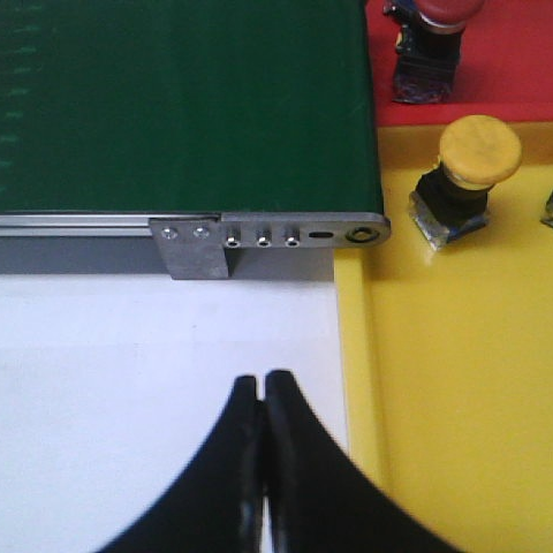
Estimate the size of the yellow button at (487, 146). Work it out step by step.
Real size ≈ 3.7 cm
Edges: (446, 167), (514, 133)
Size in pixels = √((514 - 446)² + (167 - 133)²) = 76 px
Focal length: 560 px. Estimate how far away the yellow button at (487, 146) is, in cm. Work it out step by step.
Depth = focal length × real size / size in pixels = 560 × 3.7 / 76 = 27.3 cm
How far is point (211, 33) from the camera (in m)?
0.314
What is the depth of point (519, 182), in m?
0.347
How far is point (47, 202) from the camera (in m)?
0.271
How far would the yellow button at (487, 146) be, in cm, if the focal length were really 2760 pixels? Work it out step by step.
Depth = focal length × real size / size in pixels = 2760 × 3.7 / 76 = 134.4 cm
